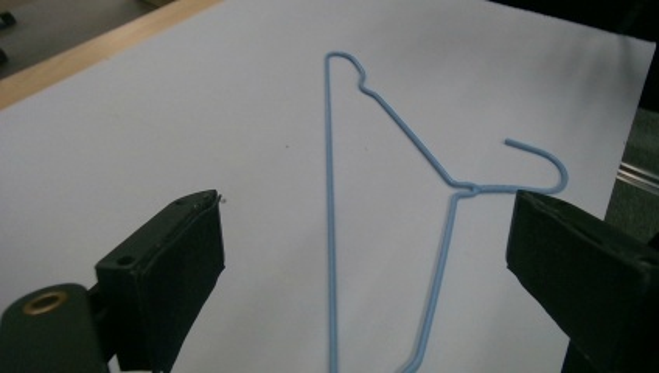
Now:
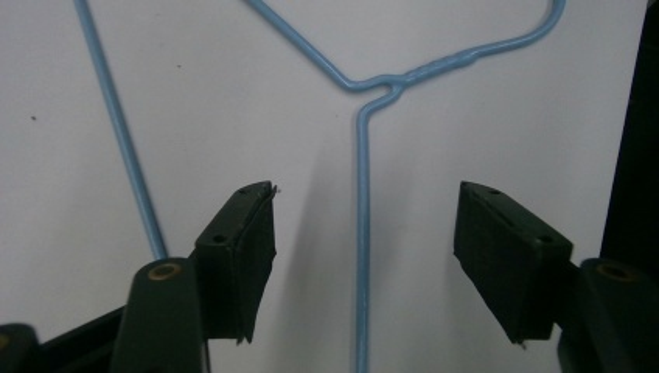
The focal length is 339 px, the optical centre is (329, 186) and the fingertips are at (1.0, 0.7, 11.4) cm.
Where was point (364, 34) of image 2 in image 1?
[463, 163]
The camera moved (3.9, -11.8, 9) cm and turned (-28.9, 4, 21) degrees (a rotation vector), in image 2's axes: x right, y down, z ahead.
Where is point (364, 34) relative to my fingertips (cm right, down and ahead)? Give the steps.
Same point in image 1: (463, 163)
Lens distortion: small
Corrected for the turn = (463, 163) rotated by (28.9, -4, -21) degrees = (407, -82)
Parallax in y = -82 - 34 = -116 px
Pixels from centre = -82 - 186 = -268 px
Depth = (focal length * move down - pixels from centre * move ahead) / parallax = (339 * (-11.8) - (-268) * 9) / (-116) = (-4000.2 - (-2412)) / (-116) = -1588.2 / (-116) = 13.7 cm
Right of the camera = (x - centre x) * depth / focal length = (364 - 329) * 13.7 / 339 = 1.4 cm
Down from the camera = (y - centre y) * depth / focal length = (34 - 186) * 13.7 / 339 = -6.1 cm
From the fingertips = (right, down, depth) - fingertips = (1.4, -6.1, 13.7) - (1.0, 0.7, 11.4) = (0.4, -6.8, 2.3) cm
Between the fingers? no
